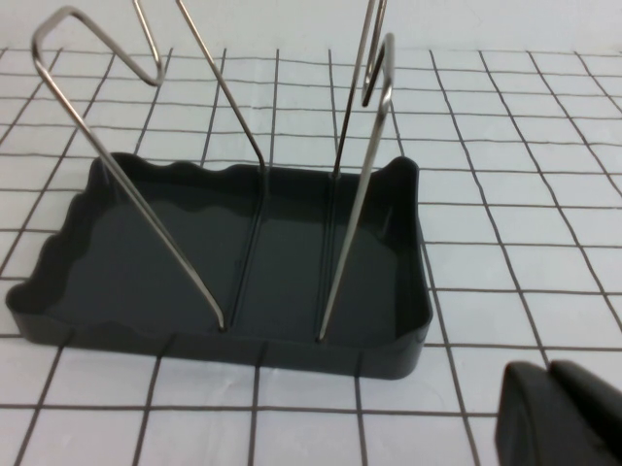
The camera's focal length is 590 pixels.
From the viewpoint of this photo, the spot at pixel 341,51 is 0.55 m away.
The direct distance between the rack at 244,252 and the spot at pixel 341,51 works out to 0.28 m.
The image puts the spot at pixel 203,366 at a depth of 0.29 m.
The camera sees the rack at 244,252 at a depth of 0.36 m.
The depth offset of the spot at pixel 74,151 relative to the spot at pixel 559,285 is 0.07 m.
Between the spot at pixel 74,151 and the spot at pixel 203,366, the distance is 0.21 m.
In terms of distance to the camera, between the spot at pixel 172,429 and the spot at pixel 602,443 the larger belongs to the spot at pixel 172,429.
